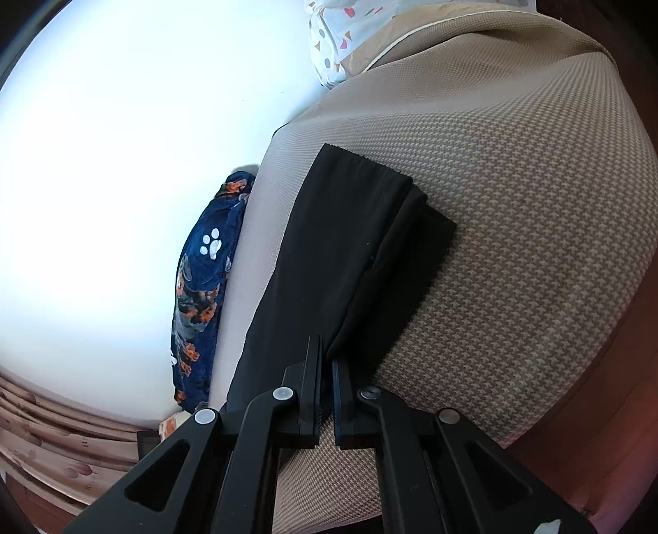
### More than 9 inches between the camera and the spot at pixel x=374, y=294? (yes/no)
No

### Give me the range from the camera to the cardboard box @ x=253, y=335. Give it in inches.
I can't tell, because I don't see any cardboard box.

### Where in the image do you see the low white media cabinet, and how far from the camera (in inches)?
I can't spot any low white media cabinet.

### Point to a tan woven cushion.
x=513, y=205

